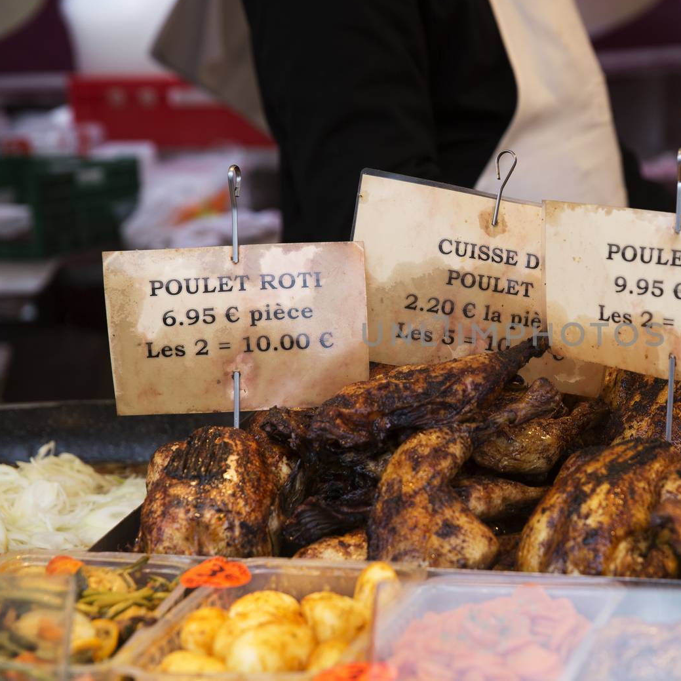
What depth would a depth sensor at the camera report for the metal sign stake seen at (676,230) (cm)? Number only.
99.3
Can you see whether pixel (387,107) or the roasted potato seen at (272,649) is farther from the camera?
pixel (387,107)
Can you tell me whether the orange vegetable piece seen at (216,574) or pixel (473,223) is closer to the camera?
orange vegetable piece seen at (216,574)
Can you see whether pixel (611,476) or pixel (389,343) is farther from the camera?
pixel (389,343)
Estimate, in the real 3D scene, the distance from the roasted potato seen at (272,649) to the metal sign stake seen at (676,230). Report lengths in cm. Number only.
39.5
